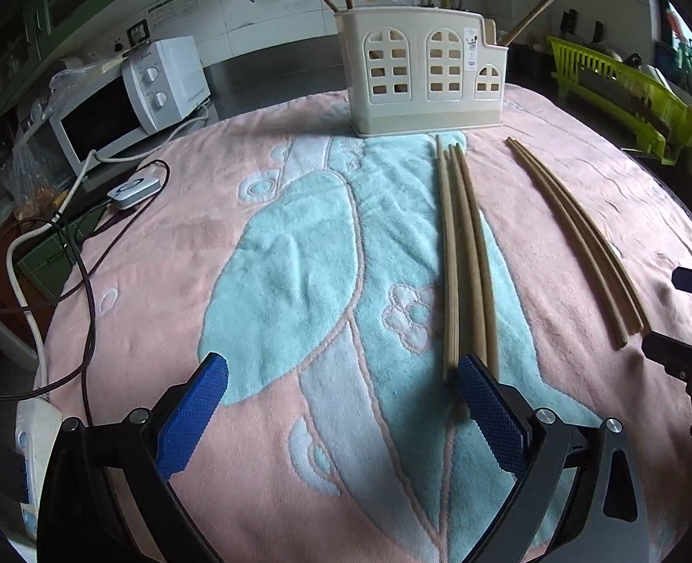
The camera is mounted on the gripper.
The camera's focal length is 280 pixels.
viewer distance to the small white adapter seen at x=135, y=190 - 25 centimeters
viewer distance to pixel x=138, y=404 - 12 centimeters
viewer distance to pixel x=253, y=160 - 28 centimeters
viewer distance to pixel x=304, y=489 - 9 centimeters
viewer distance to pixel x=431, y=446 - 10 centimeters
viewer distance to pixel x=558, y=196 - 18 centimeters
